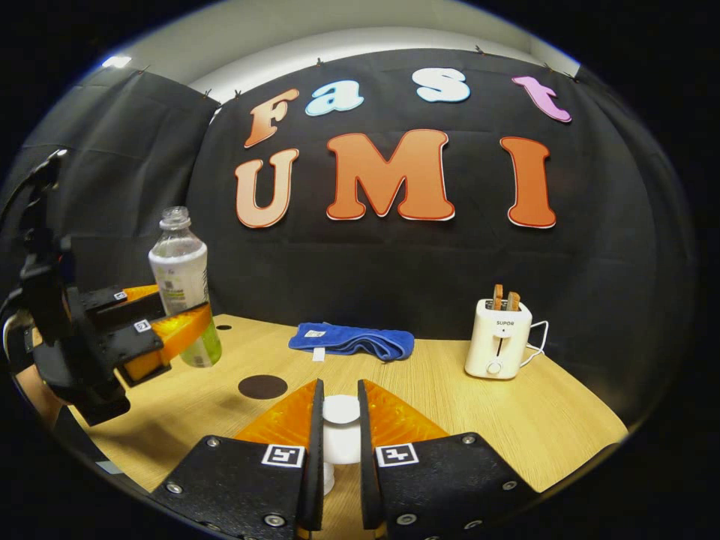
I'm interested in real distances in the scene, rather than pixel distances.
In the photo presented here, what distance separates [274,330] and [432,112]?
91.3 cm

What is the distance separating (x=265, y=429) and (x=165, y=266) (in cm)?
16.9

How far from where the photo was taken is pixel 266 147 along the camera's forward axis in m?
0.735

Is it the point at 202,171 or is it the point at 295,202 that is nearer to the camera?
the point at 295,202

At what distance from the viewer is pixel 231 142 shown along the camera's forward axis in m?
0.791

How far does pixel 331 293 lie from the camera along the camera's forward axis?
689 millimetres

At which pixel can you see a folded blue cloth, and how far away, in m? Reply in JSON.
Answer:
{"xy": [350, 341], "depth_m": 0.554}

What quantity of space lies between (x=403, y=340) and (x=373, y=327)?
12.8 centimetres

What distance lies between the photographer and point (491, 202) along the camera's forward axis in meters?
0.516

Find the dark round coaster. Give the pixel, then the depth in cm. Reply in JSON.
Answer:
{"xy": [262, 387], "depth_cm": 35.5}

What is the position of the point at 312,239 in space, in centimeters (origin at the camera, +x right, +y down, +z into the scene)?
(-14.0, -10.3, 69.0)

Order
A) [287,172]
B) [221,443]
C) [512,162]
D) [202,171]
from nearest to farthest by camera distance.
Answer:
[221,443] → [512,162] → [287,172] → [202,171]

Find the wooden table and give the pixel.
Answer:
[530, 420]

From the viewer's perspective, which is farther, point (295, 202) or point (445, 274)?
point (295, 202)

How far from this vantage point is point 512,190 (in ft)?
1.611

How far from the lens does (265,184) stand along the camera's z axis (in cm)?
72.9

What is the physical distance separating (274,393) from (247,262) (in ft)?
1.842

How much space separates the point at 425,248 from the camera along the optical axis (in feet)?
1.941

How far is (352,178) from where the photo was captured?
64.0 cm

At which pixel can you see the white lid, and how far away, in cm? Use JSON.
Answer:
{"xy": [341, 412], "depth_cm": 10.7}

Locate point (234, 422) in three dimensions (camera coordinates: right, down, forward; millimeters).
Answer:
(-174, 249, 239)

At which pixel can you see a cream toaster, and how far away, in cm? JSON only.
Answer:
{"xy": [498, 337], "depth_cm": 35.8}
